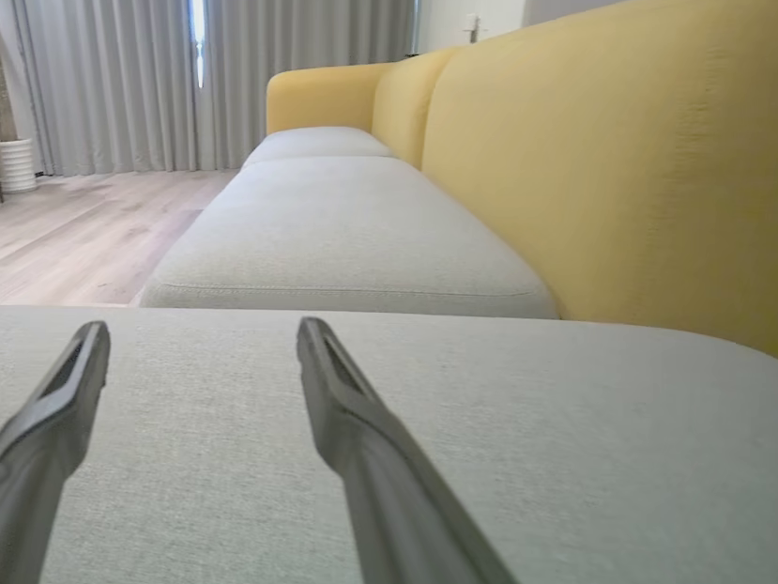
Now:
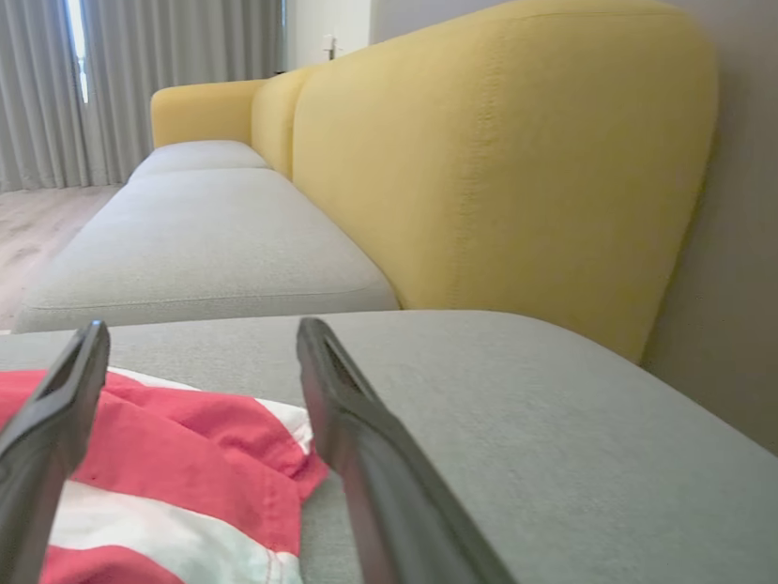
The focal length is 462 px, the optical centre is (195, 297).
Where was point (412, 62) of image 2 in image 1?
[599, 42]
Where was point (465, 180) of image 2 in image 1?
[665, 179]
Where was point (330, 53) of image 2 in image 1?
[472, 35]
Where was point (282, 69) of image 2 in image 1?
[412, 51]
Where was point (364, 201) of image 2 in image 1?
[519, 197]
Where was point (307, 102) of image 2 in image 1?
[448, 87]
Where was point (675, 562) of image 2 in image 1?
out of view
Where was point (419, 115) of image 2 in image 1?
[606, 102]
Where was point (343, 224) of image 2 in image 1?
[486, 222]
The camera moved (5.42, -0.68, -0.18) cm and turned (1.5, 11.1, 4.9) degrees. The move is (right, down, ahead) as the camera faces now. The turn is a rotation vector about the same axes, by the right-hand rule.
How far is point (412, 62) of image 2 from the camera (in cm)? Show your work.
In image 1: (599, 42)
Lens distortion: too large to triangulate
Estimated depth ≈ 67.0 cm
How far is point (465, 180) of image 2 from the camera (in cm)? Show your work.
In image 1: (665, 179)
Lens distortion: too large to triangulate
Estimated depth ≈ 54.5 cm
